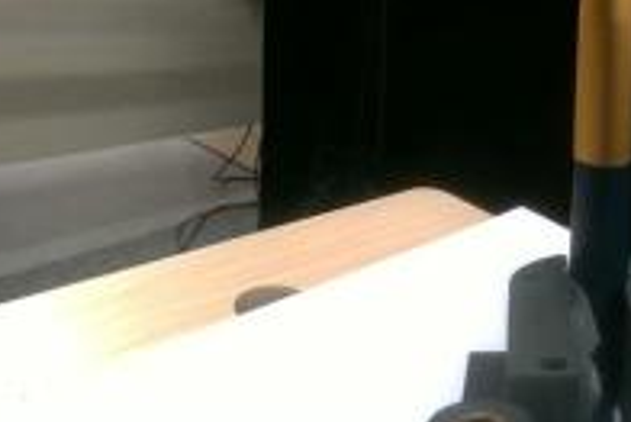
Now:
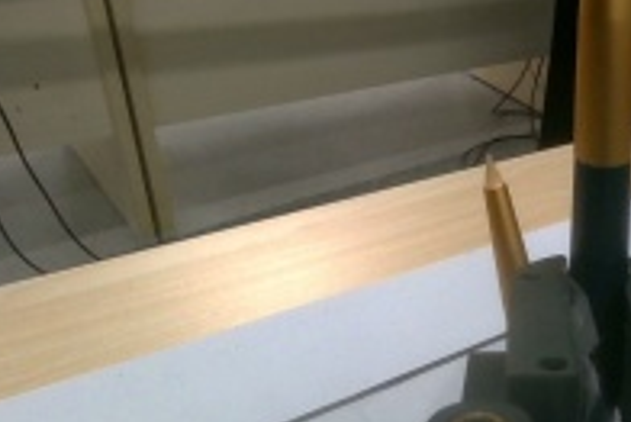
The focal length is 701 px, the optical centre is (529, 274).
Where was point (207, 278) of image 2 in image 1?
out of view
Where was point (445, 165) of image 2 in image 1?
[156, 239]
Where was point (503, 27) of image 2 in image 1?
[215, 92]
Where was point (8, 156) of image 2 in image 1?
out of view
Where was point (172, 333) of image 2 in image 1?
out of view
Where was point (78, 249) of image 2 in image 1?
out of view
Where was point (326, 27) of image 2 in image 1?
out of view
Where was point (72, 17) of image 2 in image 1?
out of view
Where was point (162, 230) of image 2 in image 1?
out of view
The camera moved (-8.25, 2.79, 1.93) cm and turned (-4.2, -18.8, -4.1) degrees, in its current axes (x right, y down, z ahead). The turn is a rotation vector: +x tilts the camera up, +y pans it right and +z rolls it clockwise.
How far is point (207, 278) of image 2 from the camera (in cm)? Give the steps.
In image 1: out of view, so can't triangulate
Depth ≈ 32.9 cm
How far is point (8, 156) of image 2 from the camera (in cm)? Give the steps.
In image 1: out of view, so can't triangulate
Depth ≈ 114.9 cm
